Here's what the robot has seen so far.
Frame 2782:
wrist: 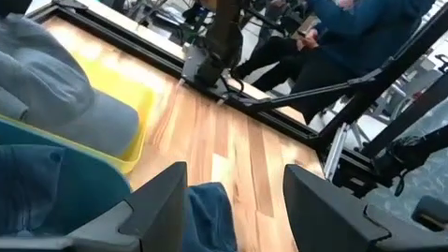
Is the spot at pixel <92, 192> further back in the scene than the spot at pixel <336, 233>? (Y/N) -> Y
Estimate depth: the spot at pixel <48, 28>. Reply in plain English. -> About 23.8 inches.
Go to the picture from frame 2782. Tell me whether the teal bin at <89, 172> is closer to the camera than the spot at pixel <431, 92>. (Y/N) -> Y
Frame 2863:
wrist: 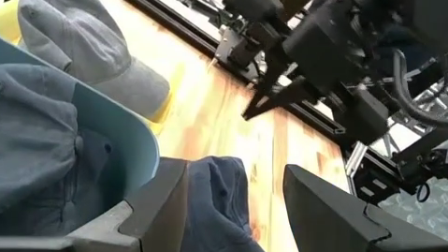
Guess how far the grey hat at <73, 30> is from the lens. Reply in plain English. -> Looks like 14.6 inches.
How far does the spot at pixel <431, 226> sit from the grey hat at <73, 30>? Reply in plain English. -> About 113.0 inches, straight-line.
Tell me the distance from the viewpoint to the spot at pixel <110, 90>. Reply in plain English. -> The spot at pixel <110, 90> sits about 16.3 inches away.
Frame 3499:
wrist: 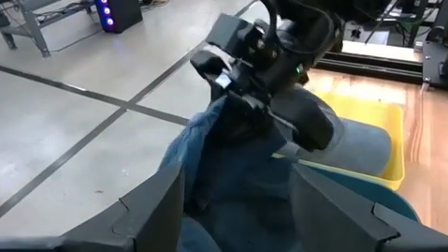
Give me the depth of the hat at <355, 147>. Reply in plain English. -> About 18.6 inches from the camera.
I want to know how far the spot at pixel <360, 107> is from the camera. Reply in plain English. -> About 24.1 inches.
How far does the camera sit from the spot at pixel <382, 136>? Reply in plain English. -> 19.4 inches from the camera.
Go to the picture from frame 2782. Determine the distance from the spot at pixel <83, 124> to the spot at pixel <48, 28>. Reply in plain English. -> I get 13.2 inches.
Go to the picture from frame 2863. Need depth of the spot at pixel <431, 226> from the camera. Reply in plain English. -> Around 94.5 inches.
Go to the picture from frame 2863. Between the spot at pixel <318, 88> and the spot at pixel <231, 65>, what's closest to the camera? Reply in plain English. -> That would be the spot at pixel <318, 88>.
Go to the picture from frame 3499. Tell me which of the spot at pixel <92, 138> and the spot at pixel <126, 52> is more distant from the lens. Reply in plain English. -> The spot at pixel <126, 52>.
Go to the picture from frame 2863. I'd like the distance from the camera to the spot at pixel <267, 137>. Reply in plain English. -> Approximately 26.6 inches.
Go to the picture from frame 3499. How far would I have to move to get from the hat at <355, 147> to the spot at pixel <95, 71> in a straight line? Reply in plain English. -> About 108.0 inches, straight-line.
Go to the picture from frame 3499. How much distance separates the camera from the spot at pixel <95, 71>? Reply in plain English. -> Roughly 109.0 inches.
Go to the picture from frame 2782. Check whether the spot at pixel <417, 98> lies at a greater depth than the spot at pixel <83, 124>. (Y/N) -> Y
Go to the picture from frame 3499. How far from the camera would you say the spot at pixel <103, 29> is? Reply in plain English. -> It's about 140.7 inches away.
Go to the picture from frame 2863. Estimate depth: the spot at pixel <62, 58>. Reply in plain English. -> 13.9 inches from the camera.
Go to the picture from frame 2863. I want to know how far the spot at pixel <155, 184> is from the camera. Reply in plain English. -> Approximately 3.3 inches.
